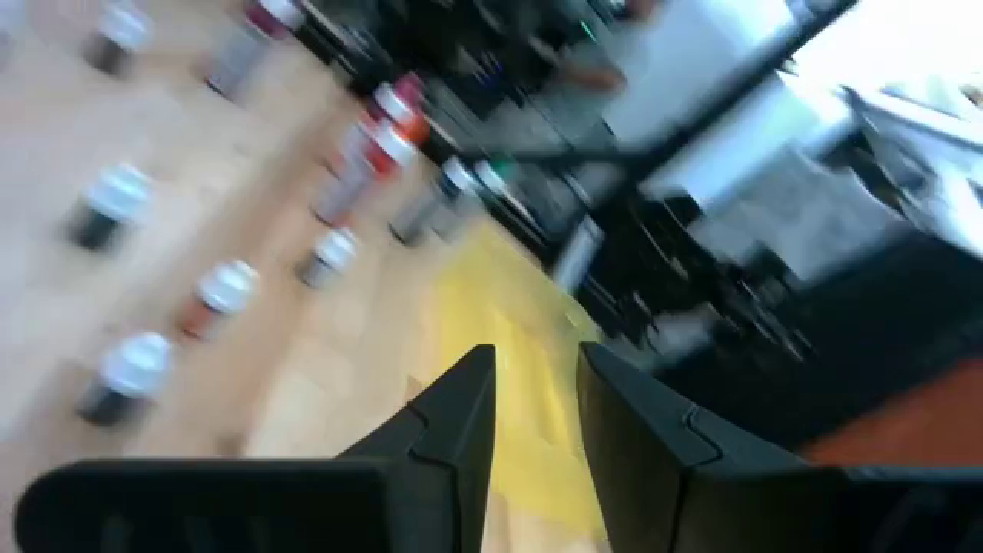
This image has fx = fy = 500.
Would shoving the bottle @ column 226, row 286 leftward bring it closer to the middle of the picture?
no

To keep clear of the bottle @ column 226, row 286, which way should the gripper head, right or left, from the camera's view?
right

If the white cap @ column 139, row 361 had to be moved to sit on the centre marker, should it go left or right?
right

